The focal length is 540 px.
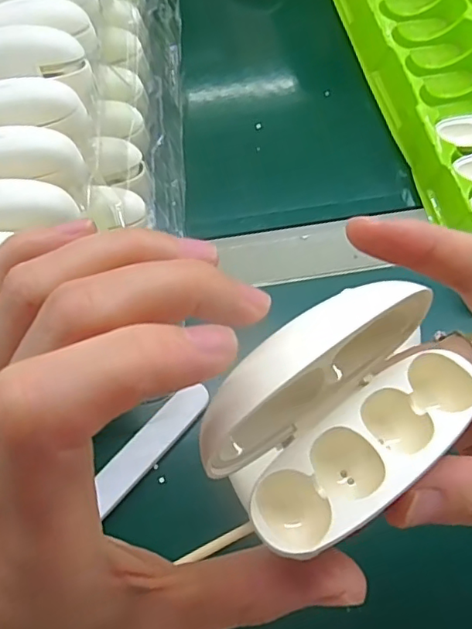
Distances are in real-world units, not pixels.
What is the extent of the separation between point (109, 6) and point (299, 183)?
17.2 cm

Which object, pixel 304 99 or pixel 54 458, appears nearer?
pixel 54 458

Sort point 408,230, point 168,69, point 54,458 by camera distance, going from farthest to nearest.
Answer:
point 168,69 → point 408,230 → point 54,458

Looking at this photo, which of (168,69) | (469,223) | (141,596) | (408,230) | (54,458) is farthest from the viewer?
(168,69)

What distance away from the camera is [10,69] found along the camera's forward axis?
0.286m

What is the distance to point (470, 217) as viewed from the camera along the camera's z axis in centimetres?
34.1

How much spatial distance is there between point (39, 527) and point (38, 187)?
19.0 cm

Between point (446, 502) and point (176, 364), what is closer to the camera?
point (176, 364)

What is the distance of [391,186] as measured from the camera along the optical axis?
387mm

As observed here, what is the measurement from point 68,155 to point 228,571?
0.704 feet

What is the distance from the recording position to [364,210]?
38.0cm

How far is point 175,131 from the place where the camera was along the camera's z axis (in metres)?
0.371

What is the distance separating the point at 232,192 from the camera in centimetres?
38.7

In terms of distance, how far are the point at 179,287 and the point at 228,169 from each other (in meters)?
0.302

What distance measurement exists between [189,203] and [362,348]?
26.4 centimetres

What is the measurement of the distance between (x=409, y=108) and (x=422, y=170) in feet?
0.161

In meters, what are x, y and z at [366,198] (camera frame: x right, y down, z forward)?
(0.094, -0.084, 0.384)

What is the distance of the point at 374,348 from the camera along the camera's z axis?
13.7 centimetres

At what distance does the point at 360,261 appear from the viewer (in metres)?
0.359

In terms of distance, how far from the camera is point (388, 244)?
0.482 feet

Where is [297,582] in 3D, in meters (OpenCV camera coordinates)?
(0.013, 0.059, 0.117)

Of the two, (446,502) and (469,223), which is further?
(469,223)

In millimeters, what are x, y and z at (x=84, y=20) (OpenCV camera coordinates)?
(-87, -168, 306)
